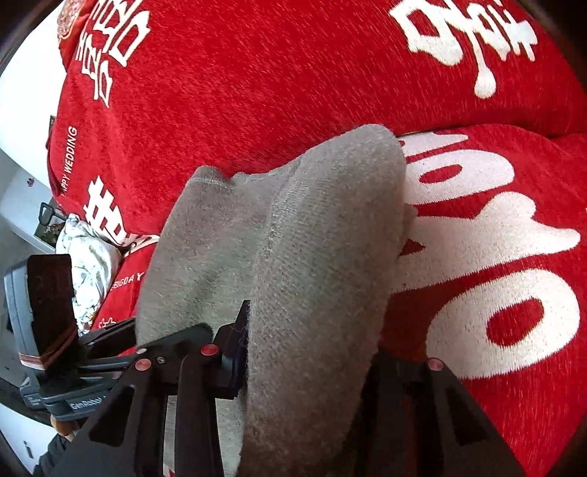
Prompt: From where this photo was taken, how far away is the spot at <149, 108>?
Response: 21.7 cm.

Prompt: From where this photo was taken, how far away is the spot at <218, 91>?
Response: 18.5 cm.

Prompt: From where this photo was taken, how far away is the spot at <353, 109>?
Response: 17.6 cm.

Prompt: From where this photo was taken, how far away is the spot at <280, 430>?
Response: 6.0 cm.

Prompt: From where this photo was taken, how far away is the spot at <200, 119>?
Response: 21.3 cm.

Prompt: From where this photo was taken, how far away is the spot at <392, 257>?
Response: 8.9 cm.

